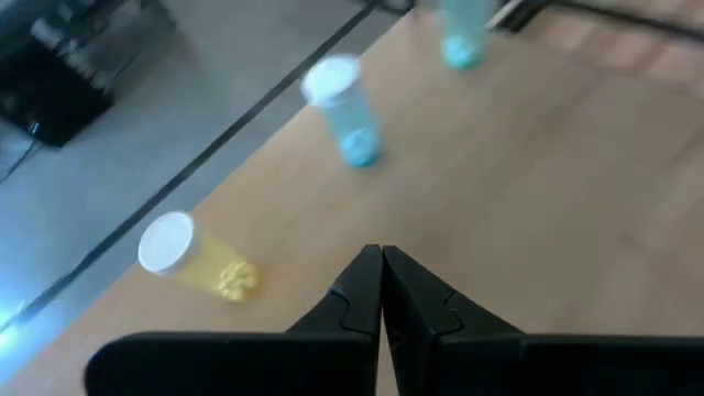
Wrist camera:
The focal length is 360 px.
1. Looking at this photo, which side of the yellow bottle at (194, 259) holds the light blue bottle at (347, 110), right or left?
right
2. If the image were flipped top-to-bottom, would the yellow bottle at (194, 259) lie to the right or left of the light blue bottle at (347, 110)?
left
